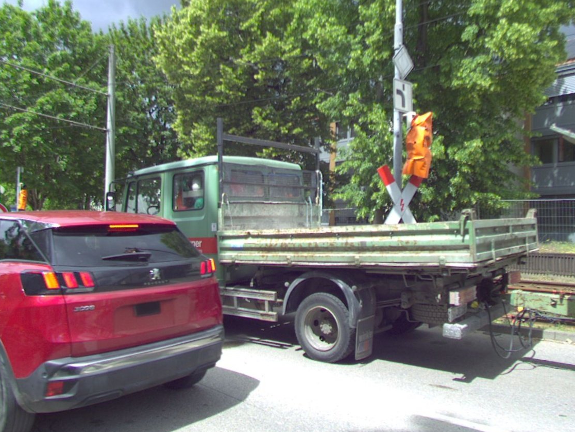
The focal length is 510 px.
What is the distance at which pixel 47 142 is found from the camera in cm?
2772

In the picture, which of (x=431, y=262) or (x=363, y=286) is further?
(x=363, y=286)

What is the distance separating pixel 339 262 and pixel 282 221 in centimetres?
229

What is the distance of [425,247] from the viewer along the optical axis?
4.67 metres

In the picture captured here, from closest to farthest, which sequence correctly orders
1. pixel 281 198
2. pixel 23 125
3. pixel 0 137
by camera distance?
pixel 281 198
pixel 23 125
pixel 0 137

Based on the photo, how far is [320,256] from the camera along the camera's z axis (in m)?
5.33

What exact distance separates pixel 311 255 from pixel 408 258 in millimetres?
1009

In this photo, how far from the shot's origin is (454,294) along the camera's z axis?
478 centimetres

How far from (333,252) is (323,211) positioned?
2809mm

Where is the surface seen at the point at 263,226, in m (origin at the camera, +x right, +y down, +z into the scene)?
(-0.33, 0.14, 7.02)

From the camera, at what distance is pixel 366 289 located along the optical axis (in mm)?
5337

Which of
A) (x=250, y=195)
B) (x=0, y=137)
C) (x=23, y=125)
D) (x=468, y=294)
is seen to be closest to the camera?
(x=468, y=294)

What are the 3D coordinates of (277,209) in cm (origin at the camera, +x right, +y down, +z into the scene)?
(-13, -9, 728)

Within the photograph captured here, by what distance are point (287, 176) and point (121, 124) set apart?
29.0 m

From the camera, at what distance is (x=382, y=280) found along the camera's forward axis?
18.8 ft

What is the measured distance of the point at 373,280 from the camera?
577 cm

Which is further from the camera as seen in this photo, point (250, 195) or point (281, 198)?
point (281, 198)

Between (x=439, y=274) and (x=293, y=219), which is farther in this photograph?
(x=293, y=219)

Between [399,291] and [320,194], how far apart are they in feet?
9.01

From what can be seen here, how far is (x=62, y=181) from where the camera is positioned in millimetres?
28970

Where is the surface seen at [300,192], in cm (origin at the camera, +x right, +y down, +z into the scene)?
(19, -34, 782)

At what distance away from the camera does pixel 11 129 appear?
1266 inches

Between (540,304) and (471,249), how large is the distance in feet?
3.97
